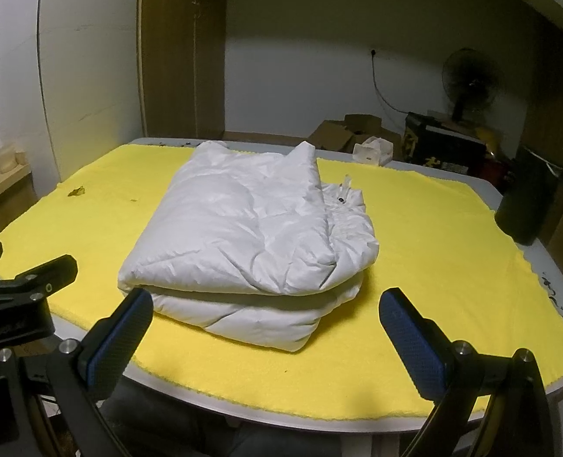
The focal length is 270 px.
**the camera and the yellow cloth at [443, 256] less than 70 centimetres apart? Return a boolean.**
True

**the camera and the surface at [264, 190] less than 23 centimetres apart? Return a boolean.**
False

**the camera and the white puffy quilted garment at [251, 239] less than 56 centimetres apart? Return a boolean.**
True

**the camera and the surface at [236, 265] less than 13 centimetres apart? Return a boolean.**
False

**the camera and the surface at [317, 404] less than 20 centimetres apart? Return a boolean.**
False

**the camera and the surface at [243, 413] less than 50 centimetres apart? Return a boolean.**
True

